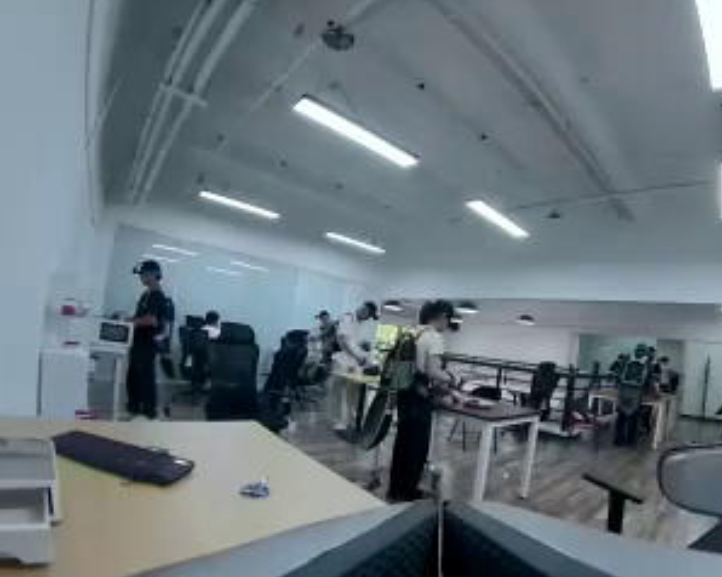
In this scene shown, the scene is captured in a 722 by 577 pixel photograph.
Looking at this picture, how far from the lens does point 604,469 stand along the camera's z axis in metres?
3.160

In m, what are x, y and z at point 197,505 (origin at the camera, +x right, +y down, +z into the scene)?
(-0.380, 0.468, 0.724)

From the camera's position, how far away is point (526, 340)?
5473mm

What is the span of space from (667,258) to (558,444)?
9.694 feet

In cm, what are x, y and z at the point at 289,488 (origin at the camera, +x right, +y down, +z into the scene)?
(-20.2, 51.6, 88.7)

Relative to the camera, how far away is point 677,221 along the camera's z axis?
377.4 cm

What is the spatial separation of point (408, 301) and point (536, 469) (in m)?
3.657

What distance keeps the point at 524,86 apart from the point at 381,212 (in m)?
3.929

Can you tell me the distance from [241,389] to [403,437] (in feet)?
4.517

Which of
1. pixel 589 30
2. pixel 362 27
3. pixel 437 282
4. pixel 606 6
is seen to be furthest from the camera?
pixel 437 282

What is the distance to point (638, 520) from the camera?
1.959 metres

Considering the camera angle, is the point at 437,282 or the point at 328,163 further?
the point at 437,282

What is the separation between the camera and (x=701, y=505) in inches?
3.56

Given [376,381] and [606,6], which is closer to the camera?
[606,6]

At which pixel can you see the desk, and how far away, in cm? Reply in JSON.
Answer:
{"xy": [132, 539], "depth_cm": 54.4}

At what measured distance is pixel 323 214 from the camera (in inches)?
242.91

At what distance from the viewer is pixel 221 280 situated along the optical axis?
219.81 inches

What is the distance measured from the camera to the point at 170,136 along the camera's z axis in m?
3.244
